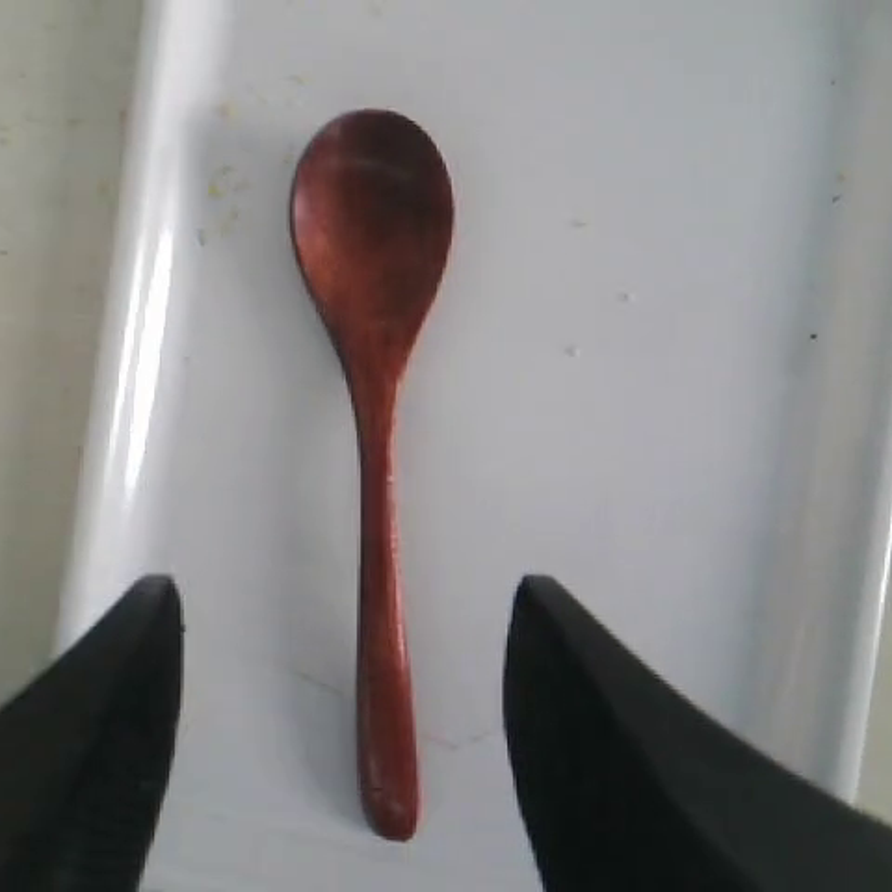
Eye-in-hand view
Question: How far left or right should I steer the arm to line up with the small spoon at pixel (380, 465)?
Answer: right by 0.9 cm

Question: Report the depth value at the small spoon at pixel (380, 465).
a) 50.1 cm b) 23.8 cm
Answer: b) 23.8 cm

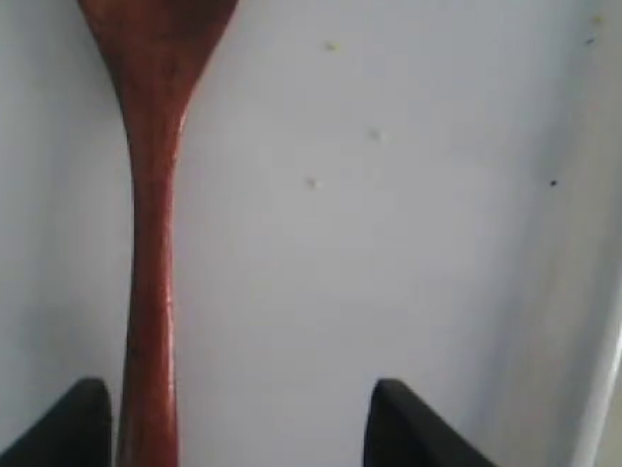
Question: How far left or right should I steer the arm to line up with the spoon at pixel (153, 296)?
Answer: left by 2.0 cm

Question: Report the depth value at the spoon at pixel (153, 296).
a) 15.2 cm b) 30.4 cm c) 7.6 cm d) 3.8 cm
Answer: a) 15.2 cm

